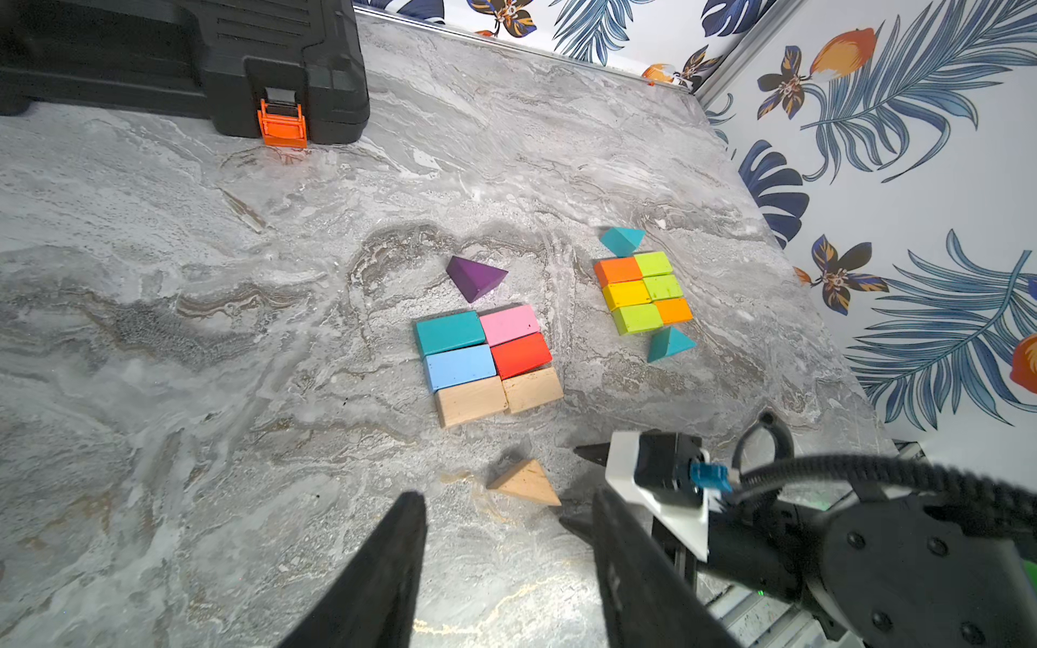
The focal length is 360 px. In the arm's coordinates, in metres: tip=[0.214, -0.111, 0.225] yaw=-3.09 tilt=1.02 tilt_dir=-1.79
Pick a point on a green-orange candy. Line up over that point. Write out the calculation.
Green-orange candy: pixel (641, 292)
Where the gripper would land: (397, 514)
Offset right in the picture ≈ 0.259 m
Offset up in the picture ≈ 0.225 m
Picture right, in the arm's axes = (cos(yaw), sin(yaw)) = (cos(-3.09), sin(-3.09)) = (-0.999, -0.052)
Picture up, in the arm's axes = (-sin(yaw), cos(yaw)) = (0.052, -0.999)
Move = offset right · picture right + offset up · picture up = 0.259 · (-0.999, -0.052) + 0.225 · (0.052, -0.999) = (-0.247, -0.238) m
Target = tip + move = (0.214, -0.111) + (-0.247, -0.238) = (-0.033, -0.349) m
Distance to move = √((-0.247)² + (-0.238)²) = 0.343 m
Lined up to begin with (within 0.02 m)? 0.343 ≥ 0.02, so no
